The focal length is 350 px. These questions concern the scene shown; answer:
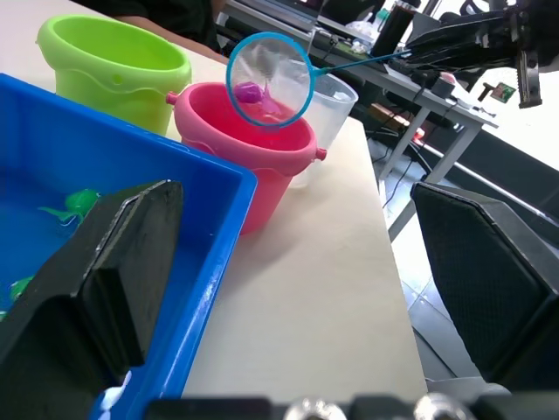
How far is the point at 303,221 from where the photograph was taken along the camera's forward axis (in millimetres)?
343

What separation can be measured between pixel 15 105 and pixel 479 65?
346 mm

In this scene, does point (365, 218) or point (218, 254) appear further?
point (365, 218)

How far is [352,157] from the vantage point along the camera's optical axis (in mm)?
517

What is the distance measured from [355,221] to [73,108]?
0.921 feet

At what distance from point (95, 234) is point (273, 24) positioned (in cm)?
110.9

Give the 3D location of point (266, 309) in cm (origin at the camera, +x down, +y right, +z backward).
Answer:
(7.0, -0.8, -24.1)

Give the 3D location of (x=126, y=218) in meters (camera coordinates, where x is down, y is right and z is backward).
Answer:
(0.002, -0.029, -0.065)

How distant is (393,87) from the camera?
1016 mm

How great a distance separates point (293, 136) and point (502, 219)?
22.3cm

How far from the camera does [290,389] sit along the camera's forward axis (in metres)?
0.199

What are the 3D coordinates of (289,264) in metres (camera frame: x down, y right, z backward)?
(0.046, 0.009, -0.286)

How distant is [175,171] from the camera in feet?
0.714

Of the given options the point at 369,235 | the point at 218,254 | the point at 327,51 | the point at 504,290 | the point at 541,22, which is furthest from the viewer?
the point at 327,51

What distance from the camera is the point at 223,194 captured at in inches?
8.79

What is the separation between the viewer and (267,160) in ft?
0.742

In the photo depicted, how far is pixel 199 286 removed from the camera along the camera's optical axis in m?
0.147

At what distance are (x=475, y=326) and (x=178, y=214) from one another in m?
0.078

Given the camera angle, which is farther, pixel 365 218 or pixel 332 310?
pixel 365 218

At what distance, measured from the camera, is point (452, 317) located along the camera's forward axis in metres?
0.079

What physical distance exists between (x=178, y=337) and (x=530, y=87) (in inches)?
11.72

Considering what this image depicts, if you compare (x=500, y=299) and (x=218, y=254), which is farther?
(x=218, y=254)

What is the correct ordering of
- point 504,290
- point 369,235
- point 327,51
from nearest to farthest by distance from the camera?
1. point 504,290
2. point 369,235
3. point 327,51
